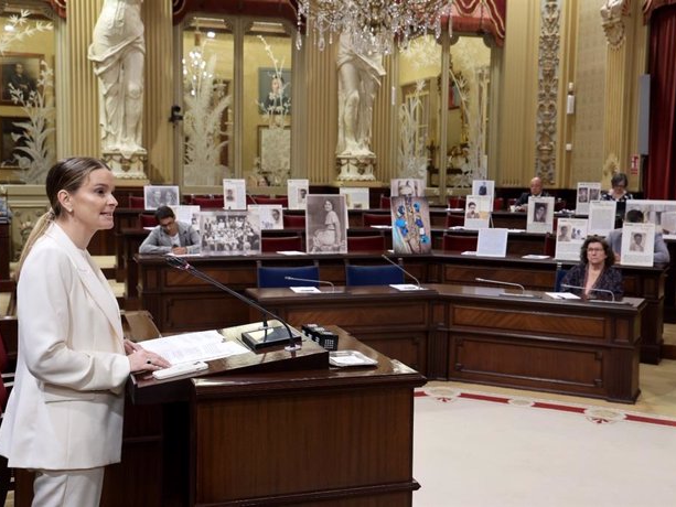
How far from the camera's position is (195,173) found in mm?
12049

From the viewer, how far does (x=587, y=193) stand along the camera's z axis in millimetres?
10284

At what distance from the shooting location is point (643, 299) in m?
5.90

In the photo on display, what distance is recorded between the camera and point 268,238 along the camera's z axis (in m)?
7.42

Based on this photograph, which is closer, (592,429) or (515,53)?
(592,429)

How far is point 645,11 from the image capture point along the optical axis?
36.1 feet

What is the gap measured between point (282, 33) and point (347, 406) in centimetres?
1070

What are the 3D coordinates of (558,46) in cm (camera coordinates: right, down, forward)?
(349, -327, 1263)

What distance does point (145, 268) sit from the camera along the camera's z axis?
6.56 m

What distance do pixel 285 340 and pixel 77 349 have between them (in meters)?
0.70

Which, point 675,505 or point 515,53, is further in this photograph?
point 515,53

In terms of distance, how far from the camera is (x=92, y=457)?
6.83 feet

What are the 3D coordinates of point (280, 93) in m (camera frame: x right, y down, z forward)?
(-0.89, -2.50, 12.41)

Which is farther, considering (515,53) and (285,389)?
(515,53)

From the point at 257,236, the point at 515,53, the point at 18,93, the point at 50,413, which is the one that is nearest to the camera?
the point at 50,413

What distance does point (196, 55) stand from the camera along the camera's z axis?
12.0 meters

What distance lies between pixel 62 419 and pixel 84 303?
1.00ft

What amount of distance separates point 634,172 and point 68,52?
26.1 ft

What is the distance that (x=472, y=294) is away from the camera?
585 centimetres

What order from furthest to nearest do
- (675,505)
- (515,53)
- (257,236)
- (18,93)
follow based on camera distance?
(515,53)
(18,93)
(257,236)
(675,505)

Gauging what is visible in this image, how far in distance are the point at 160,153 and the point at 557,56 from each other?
6377 millimetres

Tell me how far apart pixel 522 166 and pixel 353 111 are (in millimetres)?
3251

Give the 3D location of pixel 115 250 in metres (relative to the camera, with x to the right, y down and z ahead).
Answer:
(-2.86, -0.04, 10.19)
